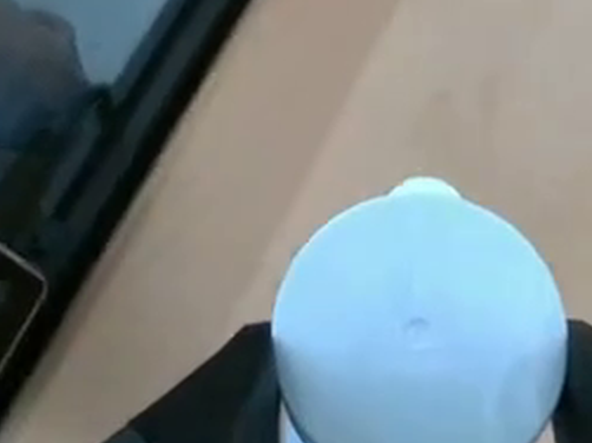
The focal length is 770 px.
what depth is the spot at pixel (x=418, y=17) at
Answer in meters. Around 0.279 meters
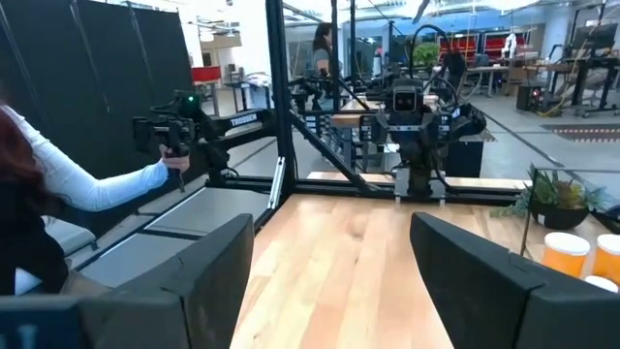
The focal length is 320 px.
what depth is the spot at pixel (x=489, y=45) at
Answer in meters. Around 4.678 meters
